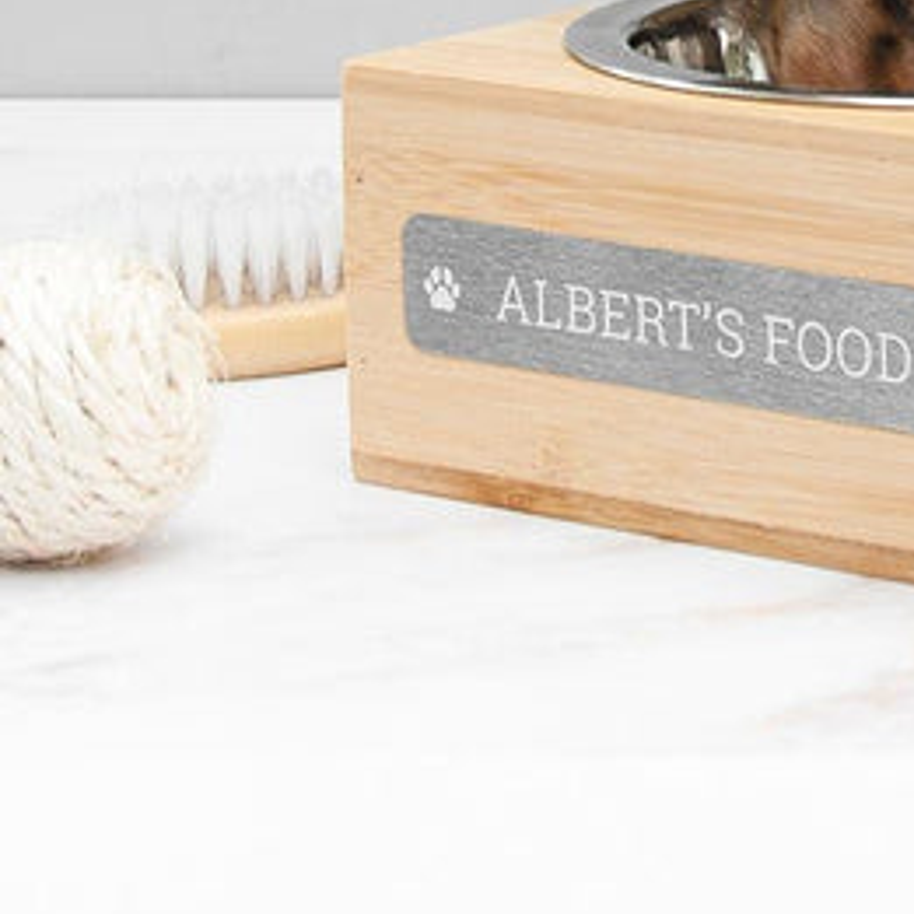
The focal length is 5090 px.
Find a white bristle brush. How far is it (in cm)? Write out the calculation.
Position in the image: (243, 260)
Opposite edges: (110, 194), (341, 316)
Size in pixels = sqrt((341 - 110)**2 + (316 - 194)**2) = 261 px
Real size ~ 5.4 cm
Depth = focal length * real size / size in pixels = 5090 * 5.4 / 261 = 105.3 cm
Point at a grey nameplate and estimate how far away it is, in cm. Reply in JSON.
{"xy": [712, 330], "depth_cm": 87.8}
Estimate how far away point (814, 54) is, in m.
0.929
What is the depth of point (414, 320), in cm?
91.4
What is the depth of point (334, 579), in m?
0.887
